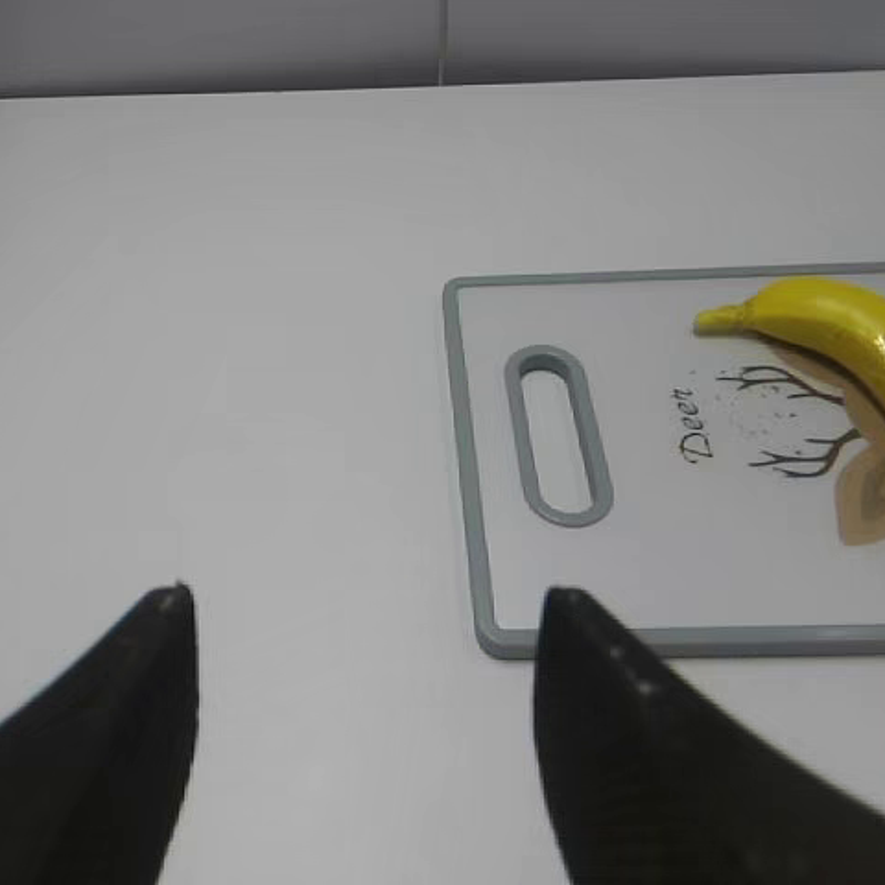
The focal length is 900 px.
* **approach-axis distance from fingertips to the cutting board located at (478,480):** 291 mm
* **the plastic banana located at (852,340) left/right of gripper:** right
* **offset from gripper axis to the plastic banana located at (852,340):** right 237 mm and down 47 mm
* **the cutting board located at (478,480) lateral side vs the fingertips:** right
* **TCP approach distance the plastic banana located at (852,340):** 323 mm
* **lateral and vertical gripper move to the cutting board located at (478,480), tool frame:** right 57 mm and down 107 mm
